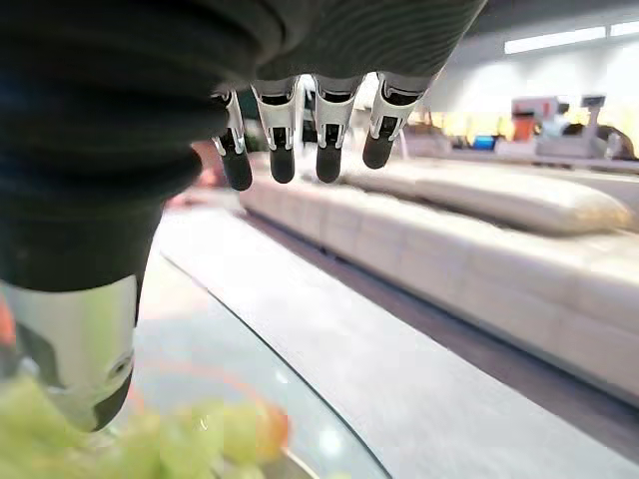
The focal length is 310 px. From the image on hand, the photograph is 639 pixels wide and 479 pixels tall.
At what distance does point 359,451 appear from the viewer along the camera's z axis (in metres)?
0.19

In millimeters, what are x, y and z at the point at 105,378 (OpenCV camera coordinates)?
(-47, 29, 75)

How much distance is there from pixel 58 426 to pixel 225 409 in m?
0.09

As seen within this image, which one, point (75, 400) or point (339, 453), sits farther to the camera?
point (339, 453)

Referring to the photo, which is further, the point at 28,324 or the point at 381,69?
the point at 381,69

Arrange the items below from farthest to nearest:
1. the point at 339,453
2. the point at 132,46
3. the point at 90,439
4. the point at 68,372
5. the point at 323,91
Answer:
the point at 339,453 → the point at 90,439 → the point at 323,91 → the point at 68,372 → the point at 132,46

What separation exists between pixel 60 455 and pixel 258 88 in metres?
0.19

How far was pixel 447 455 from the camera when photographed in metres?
0.19

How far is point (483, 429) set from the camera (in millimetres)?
218

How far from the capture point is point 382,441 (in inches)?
7.89

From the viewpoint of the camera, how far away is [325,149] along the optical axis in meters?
0.18

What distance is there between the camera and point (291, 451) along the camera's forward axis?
0.19 meters

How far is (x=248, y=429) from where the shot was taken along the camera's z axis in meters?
0.18

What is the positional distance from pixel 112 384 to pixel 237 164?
0.13m

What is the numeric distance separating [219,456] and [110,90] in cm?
12.5

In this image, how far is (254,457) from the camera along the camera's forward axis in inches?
6.37

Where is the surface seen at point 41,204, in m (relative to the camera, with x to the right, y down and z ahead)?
(-0.039, -0.008, 0.047)

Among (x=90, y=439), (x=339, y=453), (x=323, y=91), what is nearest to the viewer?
(x=323, y=91)

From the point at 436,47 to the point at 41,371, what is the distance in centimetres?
11.9

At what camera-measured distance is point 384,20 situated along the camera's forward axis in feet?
0.22

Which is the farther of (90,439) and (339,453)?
(339,453)

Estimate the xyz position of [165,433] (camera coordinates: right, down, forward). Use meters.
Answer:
(-0.053, 0.068, 0.122)

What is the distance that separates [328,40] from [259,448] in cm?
18.0
